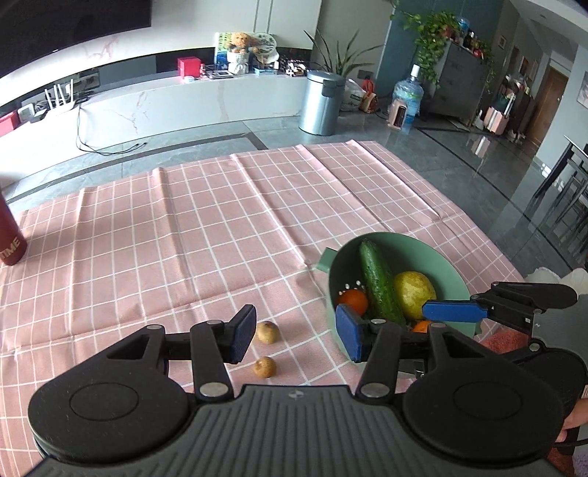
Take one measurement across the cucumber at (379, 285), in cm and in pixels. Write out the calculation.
Actual size ≈ 3.7 cm
Edge pixels: (365, 289), (394, 281)
Apparent size = √((394 − 365)² + (289 − 281)²) = 30 px
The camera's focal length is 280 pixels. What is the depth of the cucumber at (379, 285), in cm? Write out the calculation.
Distance = focal length × actual size ÷ apparent size = 280 × 3.7 ÷ 30 = 34.5 cm
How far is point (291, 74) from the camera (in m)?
1.62
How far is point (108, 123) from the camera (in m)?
1.19
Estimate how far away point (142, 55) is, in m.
1.20
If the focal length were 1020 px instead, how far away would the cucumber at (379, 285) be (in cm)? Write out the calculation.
Distance = focal length × actual size ÷ apparent size = 1020 × 3.7 ÷ 30 = 125.8 cm
